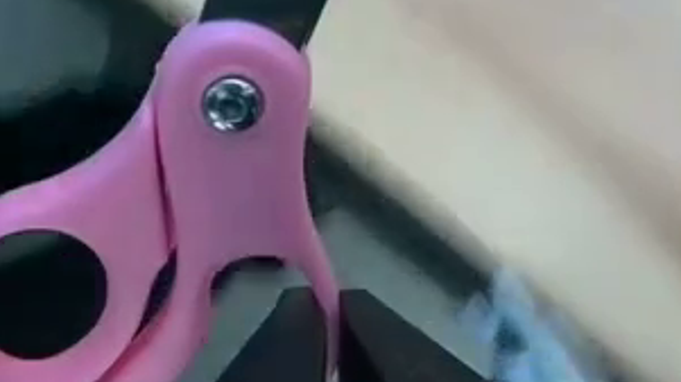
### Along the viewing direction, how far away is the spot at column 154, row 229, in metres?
approximately 0.098 m

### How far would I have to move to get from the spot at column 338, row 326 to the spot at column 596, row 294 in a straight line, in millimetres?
approximately 150 mm

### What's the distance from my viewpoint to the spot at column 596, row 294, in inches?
approximately 8.9 in

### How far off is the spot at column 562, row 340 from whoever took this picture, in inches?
approximately 9.1 in

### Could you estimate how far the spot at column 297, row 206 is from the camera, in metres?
approximately 0.096 m

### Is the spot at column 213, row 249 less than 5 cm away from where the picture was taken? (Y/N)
N

